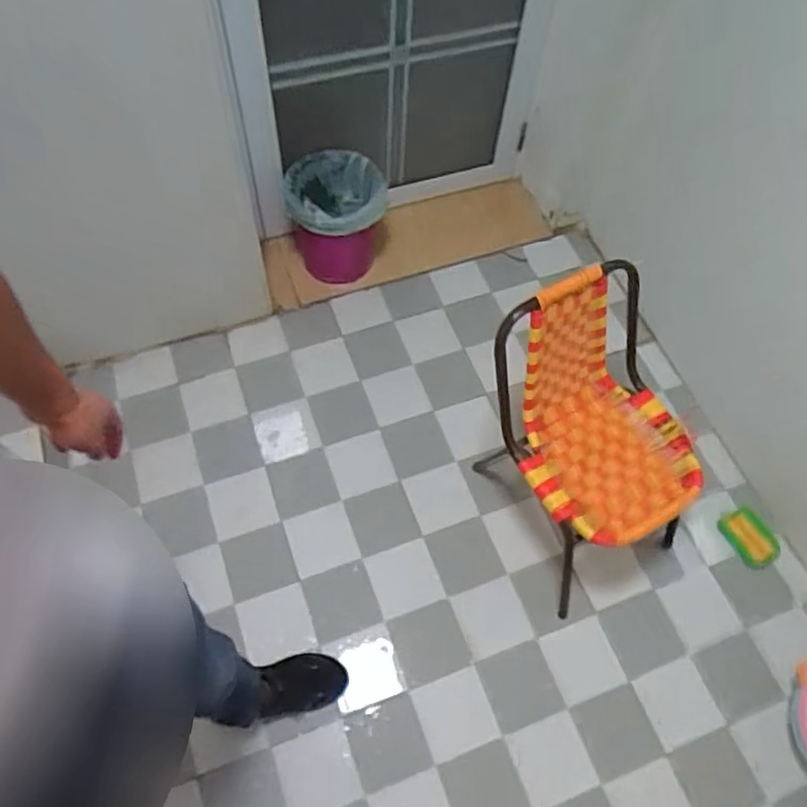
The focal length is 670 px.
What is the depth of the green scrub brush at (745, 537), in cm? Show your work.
Edges: (729, 511), (772, 563)
True span across the line of sight: about 16.4 cm
Span in pixels = sqrt((772 - 729)^2 + (563 - 511)^2) = 67 px
Depth = focal length * true span / span in pixels = 670 * 16.4 / 67 = 164.0 cm
